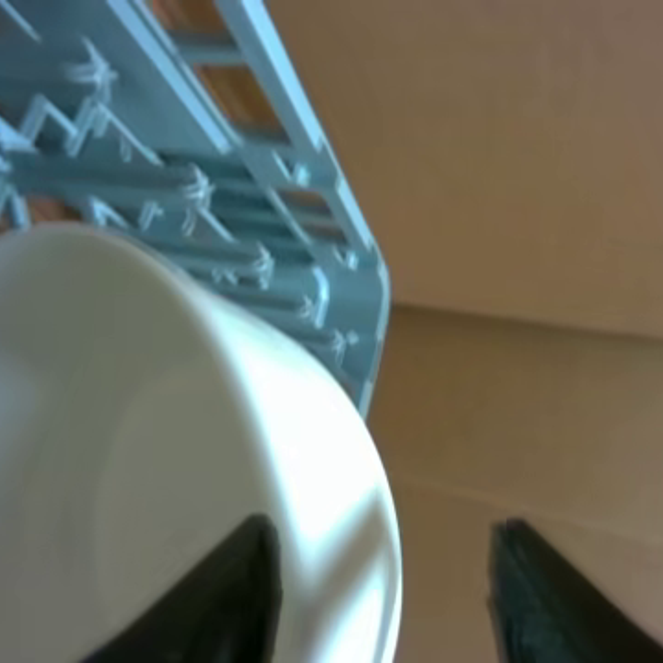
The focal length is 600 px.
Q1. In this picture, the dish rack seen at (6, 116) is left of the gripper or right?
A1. Left

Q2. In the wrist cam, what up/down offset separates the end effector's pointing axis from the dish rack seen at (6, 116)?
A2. Up 5.2 centimeters

